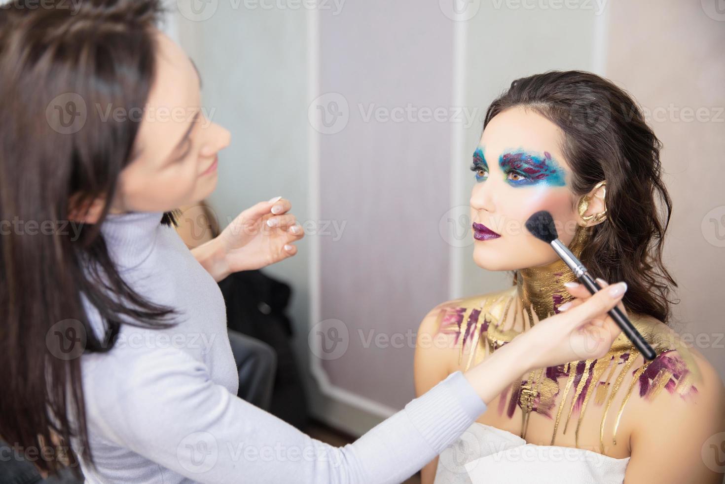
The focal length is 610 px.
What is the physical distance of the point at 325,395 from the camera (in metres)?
2.54

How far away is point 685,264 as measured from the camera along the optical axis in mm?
1484

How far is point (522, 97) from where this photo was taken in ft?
3.42

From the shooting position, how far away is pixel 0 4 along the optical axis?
764 mm

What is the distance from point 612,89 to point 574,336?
49cm

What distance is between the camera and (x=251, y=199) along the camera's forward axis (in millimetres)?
2654

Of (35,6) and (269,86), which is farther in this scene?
(269,86)

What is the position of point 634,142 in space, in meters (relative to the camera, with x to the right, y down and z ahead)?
(0.46, -0.17, 1.03)

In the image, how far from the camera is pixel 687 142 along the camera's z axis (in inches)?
55.7

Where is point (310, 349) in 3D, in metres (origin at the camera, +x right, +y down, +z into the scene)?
(-0.22, 0.46, 2.57)

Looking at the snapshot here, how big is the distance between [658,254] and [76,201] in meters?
1.00

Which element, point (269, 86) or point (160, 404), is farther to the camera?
point (269, 86)

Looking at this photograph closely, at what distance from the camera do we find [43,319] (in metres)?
0.69

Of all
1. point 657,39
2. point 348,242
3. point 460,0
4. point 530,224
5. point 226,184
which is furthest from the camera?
point 226,184

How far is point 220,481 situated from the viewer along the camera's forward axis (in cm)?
74

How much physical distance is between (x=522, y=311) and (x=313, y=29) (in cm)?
145

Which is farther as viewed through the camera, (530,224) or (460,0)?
(460,0)

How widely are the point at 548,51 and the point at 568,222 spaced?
0.71 metres

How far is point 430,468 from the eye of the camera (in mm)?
1191

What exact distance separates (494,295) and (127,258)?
0.73 m

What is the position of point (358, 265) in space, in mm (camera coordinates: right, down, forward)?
(-14, 88, 2271)

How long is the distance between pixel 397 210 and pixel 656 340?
3.83 feet

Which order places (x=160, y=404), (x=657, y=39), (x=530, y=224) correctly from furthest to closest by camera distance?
(x=657, y=39), (x=530, y=224), (x=160, y=404)
